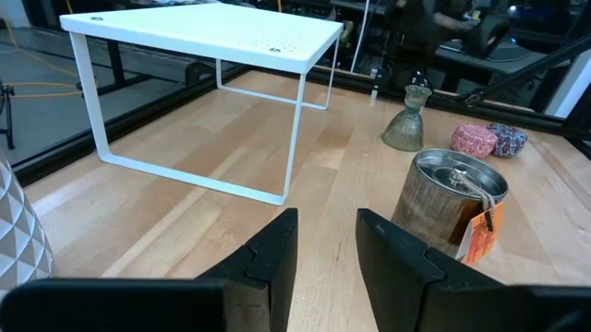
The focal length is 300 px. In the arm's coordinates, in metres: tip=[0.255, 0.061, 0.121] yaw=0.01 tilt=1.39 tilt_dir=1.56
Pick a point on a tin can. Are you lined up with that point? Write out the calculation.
Tin can: at (434, 192)
Spot straight below the gripper: below the image
Gap right in the image ≈ 0.090 m
Gap up in the image ≈ 0.086 m
Image right, in the arm's axes = (cos(yaw), sin(yaw)) = (cos(0.01), sin(0.01)) = (1.000, 0.010)
Image up, in the arm's axes = (-sin(yaw), cos(yaw)) = (-0.010, 1.000)
Move = gap right * image right + gap up * image up = 0.090 * (1.000, 0.010) + 0.086 * (-0.010, 1.000) = (0.089, 0.087) m
Target = tip + move = (0.255, 0.061) + (0.089, 0.087) = (0.344, 0.148) m
Length of the move = sqrt(0.089^2 + 0.087^2) = 0.124 m
Lined up (within 0.02 m)? 0.124 >= 0.02, so no
